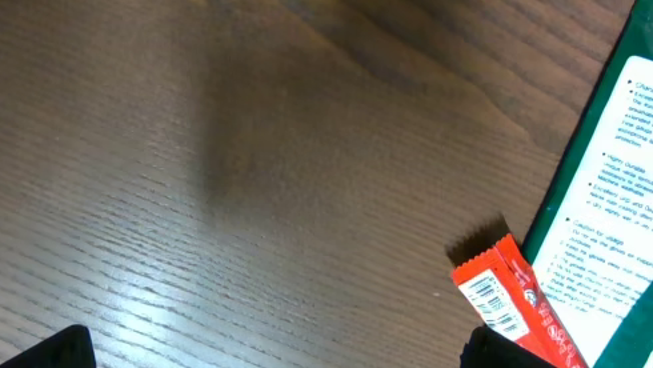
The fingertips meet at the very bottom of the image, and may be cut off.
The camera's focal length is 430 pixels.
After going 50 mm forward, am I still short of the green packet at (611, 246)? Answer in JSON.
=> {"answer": true}
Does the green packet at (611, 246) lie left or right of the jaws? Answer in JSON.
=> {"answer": "right"}
